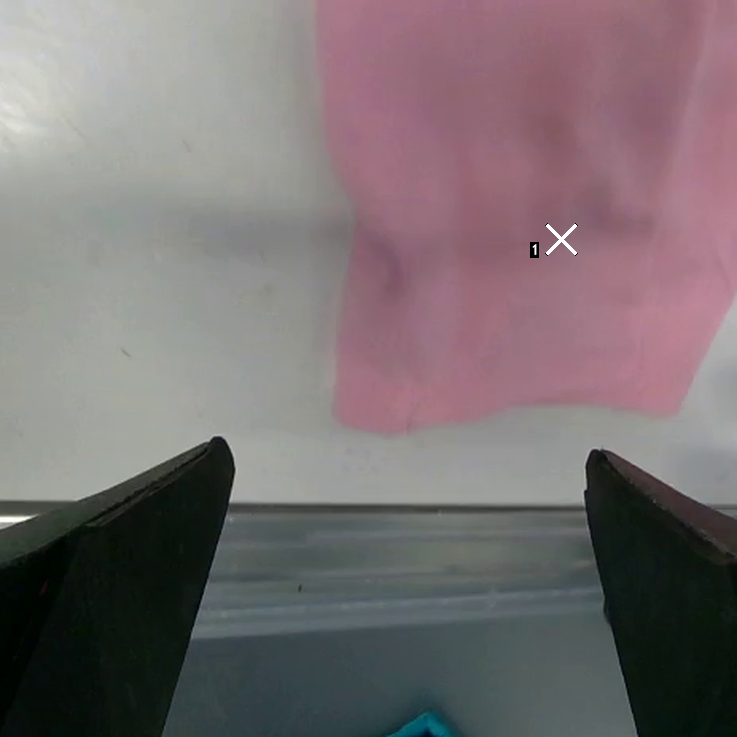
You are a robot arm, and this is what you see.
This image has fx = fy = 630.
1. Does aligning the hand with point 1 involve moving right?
yes
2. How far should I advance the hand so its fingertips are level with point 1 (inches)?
~5.0 in
